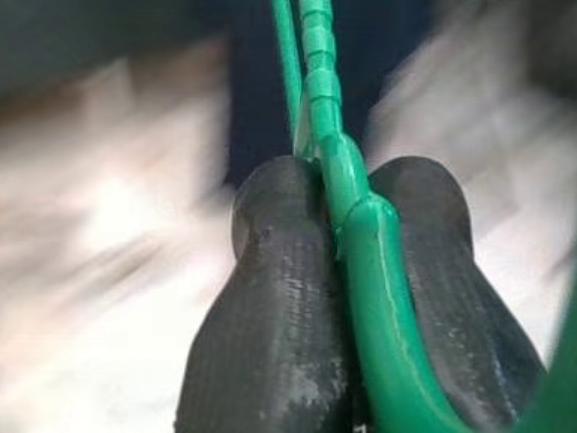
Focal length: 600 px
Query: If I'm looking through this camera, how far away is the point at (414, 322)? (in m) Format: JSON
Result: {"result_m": 0.063}
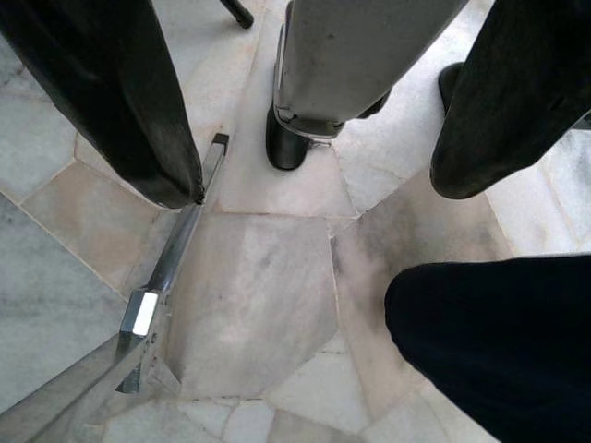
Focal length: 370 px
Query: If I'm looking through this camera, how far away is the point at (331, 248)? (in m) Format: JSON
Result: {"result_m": 0.630}
